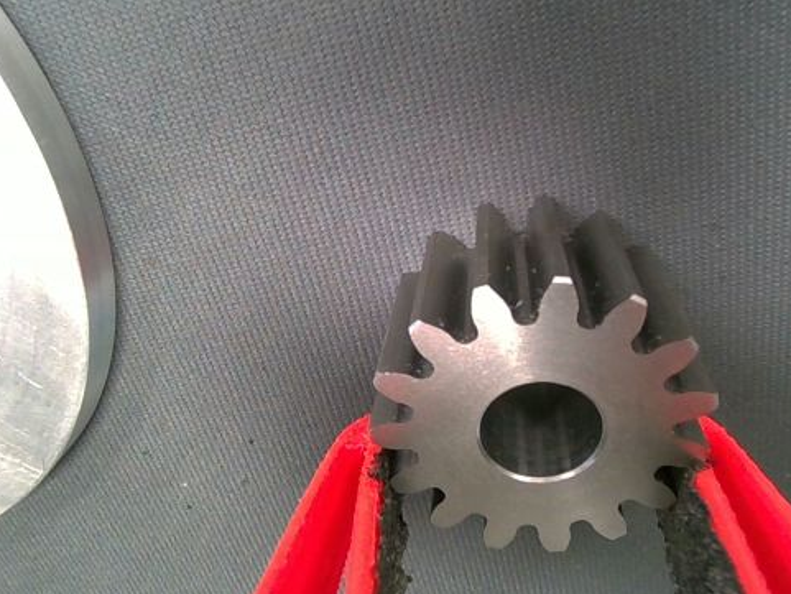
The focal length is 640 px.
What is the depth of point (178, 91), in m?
0.08
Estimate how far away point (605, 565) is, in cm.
11.8
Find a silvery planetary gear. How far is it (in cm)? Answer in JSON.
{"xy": [527, 436], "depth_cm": 8.4}
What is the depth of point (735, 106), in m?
0.08
